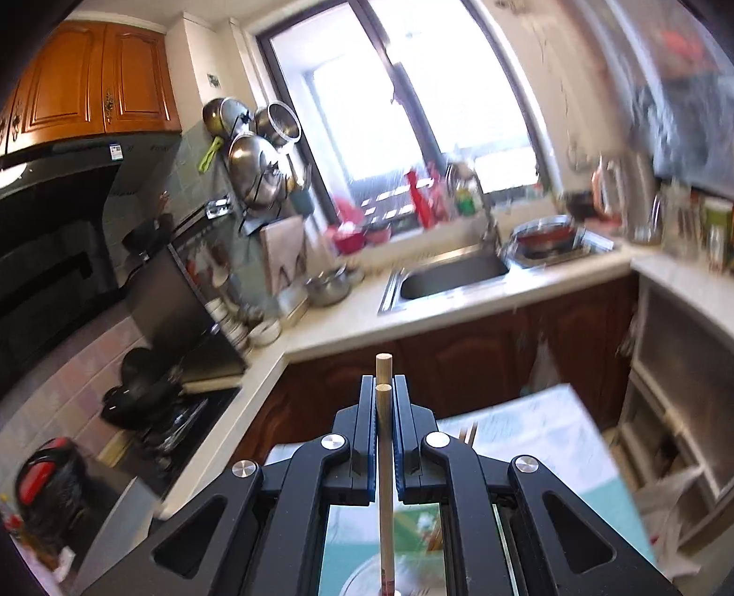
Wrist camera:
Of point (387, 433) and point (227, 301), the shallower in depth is point (387, 433).
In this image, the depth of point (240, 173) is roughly 123.5 centimeters.
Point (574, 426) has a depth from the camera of 44.9 centimeters.
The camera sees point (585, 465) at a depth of 35.4 centimeters.
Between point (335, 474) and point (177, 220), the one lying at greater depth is point (177, 220).
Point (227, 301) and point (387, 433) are 145.5 centimeters apart.
